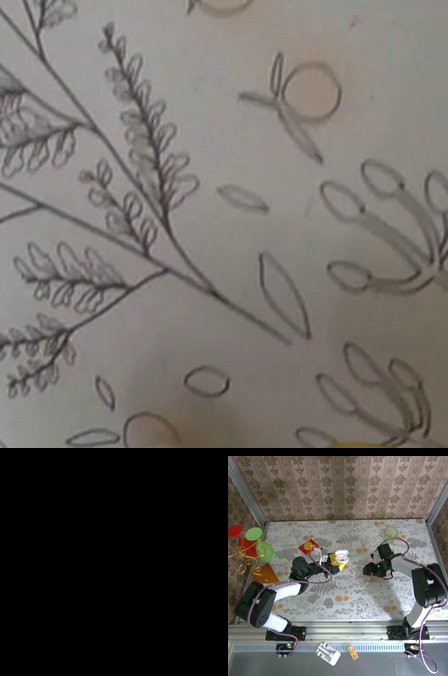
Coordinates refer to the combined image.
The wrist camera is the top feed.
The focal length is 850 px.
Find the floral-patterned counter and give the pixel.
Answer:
(50, 37)

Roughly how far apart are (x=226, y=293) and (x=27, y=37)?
43mm

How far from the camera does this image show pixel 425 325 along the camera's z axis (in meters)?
0.10

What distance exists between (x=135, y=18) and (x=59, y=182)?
2.6 centimetres

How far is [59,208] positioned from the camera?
0.12 m

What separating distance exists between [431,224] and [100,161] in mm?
43

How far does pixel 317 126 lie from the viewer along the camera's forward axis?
0.10 metres

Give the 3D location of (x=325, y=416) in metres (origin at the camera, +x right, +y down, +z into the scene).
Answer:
(0.012, 0.024, 0.112)

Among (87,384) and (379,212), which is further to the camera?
(87,384)

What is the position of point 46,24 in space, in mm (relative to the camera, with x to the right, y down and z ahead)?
(-24, -27, 110)

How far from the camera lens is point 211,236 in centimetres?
11.0

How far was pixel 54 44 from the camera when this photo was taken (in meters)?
0.11

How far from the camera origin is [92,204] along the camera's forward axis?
0.12 metres

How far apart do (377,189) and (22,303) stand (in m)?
0.06

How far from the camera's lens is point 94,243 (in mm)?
117

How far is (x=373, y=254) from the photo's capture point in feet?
0.34
